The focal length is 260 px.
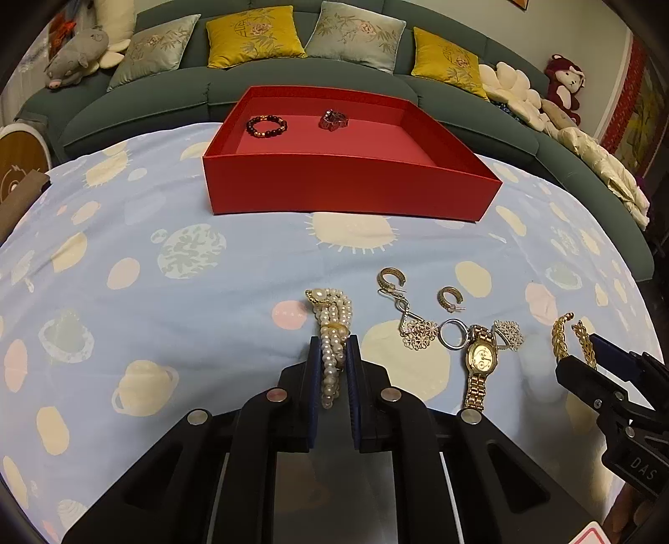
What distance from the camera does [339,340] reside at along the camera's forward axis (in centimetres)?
12.7

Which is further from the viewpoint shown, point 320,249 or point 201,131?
point 201,131

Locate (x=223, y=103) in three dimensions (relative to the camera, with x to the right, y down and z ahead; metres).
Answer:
(-0.351, -0.556, 0.616)

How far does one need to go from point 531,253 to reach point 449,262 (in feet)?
0.41

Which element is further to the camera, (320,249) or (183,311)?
(320,249)

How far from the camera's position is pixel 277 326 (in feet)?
0.45

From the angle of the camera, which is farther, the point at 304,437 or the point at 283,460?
the point at 283,460

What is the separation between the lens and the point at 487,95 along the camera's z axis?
907mm

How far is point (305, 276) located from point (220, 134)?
0.14 metres

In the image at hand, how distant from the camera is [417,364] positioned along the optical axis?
0.13m

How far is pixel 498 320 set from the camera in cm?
15.9

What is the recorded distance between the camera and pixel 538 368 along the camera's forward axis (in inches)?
5.45

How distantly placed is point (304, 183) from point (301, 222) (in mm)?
29

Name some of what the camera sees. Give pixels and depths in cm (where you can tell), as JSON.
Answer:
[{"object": "filigree earring", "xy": [418, 333], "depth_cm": 14.5}, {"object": "plain silver ring", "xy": [453, 334]}, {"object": "gold watch", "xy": [481, 360], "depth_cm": 13.3}, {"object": "gold bangle", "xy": [563, 337]}, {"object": "pearl bracelet", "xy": [330, 331]}, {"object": "dark bead bracelet", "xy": [266, 127]}]

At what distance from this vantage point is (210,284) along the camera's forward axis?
0.472 feet

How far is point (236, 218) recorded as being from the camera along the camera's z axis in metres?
0.18

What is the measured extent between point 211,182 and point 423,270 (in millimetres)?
159

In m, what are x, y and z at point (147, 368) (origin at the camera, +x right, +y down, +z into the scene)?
(-0.101, 0.047, 0.107)
